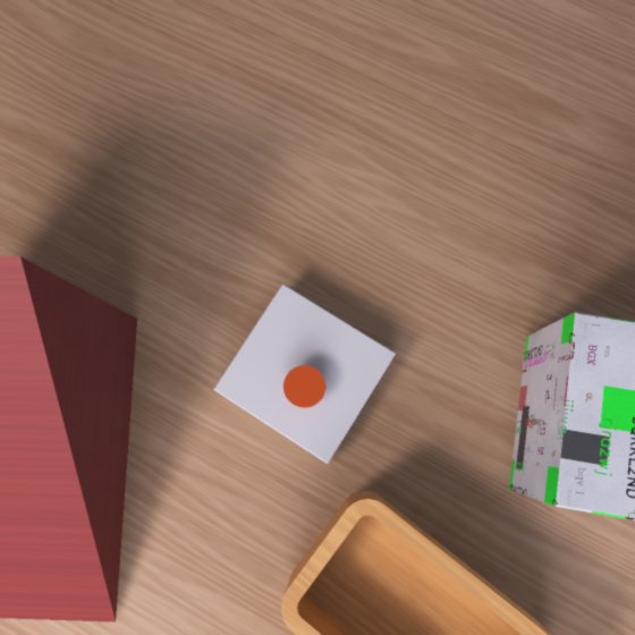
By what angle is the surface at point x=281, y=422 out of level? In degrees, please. 0
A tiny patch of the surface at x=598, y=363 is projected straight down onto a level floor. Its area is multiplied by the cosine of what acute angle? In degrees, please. 0
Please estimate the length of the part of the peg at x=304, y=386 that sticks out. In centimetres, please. 0.9
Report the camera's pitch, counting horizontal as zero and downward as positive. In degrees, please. 80
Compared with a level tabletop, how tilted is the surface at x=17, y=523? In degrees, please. 39
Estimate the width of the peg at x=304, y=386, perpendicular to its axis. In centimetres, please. 2.0
